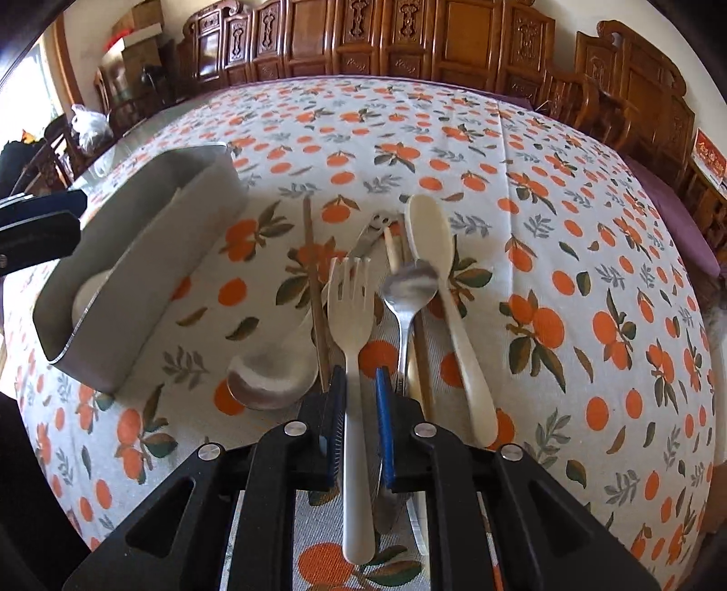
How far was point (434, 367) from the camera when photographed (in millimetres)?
135

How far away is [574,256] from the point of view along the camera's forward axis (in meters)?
0.173

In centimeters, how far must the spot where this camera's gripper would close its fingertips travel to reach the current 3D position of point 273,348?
5.1

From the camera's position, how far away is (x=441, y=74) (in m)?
0.801

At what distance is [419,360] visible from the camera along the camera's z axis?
12.8 cm

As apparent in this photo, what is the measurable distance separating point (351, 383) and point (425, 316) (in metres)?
0.055

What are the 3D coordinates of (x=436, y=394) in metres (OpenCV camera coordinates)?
(0.036, 0.042, 0.127)

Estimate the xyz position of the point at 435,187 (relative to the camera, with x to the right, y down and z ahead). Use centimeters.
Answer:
(6.2, -10.0, 21.4)

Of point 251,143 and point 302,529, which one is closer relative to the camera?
point 302,529

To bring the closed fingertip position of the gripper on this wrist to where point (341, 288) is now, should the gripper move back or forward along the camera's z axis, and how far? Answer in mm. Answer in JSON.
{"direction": "forward", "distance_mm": 26}

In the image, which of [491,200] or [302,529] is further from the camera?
[491,200]

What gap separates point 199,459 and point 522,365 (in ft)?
0.496

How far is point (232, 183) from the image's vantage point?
7.34 inches

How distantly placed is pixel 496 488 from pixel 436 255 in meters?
0.132

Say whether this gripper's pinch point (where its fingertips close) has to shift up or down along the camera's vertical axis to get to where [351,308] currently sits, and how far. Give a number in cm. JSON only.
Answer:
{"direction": "up", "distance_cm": 3.6}

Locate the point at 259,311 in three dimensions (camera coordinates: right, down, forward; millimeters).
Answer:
(-60, 3, 156)

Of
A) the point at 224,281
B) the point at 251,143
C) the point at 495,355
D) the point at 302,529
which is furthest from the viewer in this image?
the point at 251,143

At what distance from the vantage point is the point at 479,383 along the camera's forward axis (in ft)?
0.395

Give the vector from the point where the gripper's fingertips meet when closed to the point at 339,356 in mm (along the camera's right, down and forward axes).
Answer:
(-13, -11, 11)

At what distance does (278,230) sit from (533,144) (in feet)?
1.151

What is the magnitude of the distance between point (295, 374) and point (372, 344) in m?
0.042

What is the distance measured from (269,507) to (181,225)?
0.175 m

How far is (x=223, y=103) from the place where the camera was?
455 millimetres

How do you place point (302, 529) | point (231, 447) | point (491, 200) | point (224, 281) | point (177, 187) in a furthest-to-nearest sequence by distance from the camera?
point (177, 187) → point (491, 200) → point (224, 281) → point (231, 447) → point (302, 529)

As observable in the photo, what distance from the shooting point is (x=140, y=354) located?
0.142 meters

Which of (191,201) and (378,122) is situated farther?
(378,122)

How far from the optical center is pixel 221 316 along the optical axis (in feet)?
0.510
